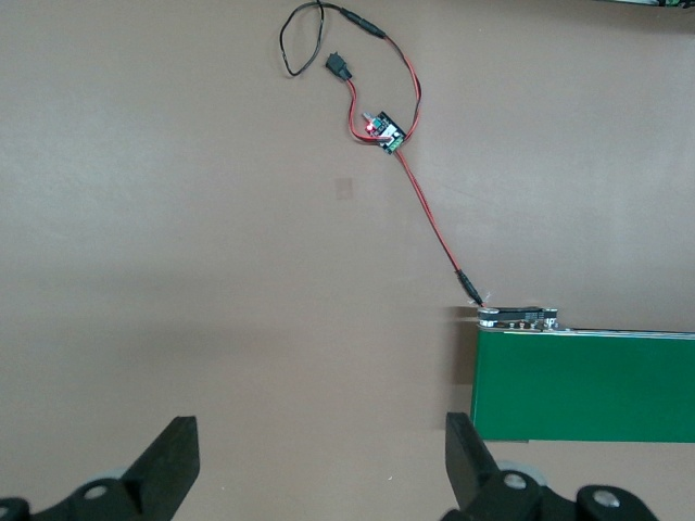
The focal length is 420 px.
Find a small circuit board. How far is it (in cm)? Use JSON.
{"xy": [380, 125], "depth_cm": 56.9}
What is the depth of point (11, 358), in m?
0.583
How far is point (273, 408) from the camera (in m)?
0.614
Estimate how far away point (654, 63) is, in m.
0.590
